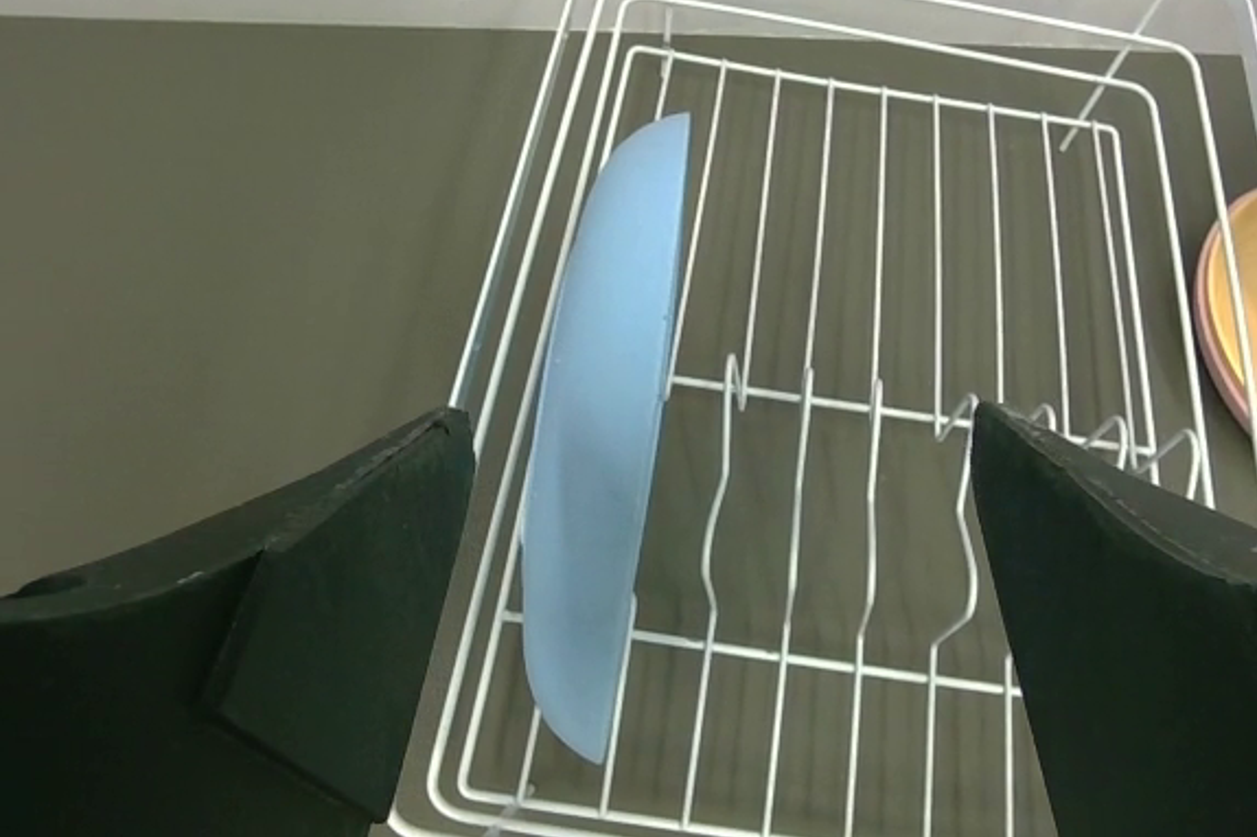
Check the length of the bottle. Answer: no bottle in view
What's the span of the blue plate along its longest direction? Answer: 16.3 centimetres
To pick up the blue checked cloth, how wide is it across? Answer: can't see any blue checked cloth
